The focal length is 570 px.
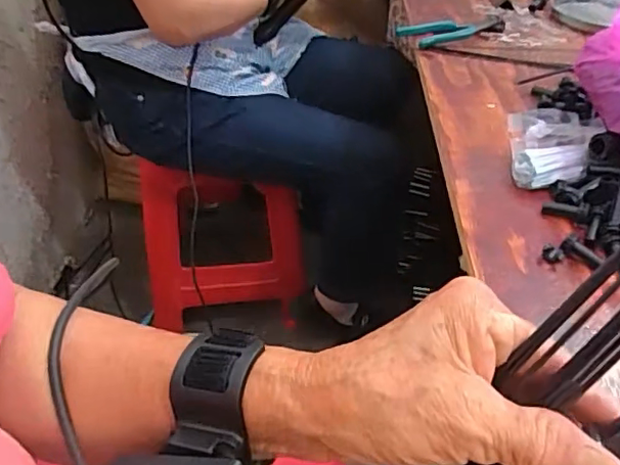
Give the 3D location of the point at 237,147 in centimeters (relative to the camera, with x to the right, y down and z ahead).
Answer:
(-11.4, -13.7, 94.7)

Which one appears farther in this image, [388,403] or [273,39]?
[273,39]

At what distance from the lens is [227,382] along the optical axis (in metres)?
0.241

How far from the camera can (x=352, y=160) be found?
3.064 ft

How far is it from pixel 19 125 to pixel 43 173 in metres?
0.146

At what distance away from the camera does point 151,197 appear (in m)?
1.144

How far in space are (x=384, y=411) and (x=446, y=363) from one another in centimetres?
3.0

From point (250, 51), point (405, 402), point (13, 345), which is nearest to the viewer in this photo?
point (405, 402)

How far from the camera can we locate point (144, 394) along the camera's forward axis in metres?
0.267

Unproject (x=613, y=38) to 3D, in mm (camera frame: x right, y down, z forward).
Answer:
(275, -174, 507)

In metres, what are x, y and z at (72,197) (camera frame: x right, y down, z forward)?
(-0.596, -0.086, 1.491)

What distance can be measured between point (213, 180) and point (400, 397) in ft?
2.953

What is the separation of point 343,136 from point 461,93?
29.7cm

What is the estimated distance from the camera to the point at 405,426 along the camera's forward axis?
8.17 inches

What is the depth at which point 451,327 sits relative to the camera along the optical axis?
0.723 feet

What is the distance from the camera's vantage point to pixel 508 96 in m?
0.670

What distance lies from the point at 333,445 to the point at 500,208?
349 mm

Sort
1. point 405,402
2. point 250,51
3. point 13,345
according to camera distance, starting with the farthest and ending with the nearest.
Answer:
1. point 250,51
2. point 13,345
3. point 405,402

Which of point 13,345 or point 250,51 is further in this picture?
point 250,51

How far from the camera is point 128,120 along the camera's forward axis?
976mm

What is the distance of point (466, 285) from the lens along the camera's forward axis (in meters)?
0.233

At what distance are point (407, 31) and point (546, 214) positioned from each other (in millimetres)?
402
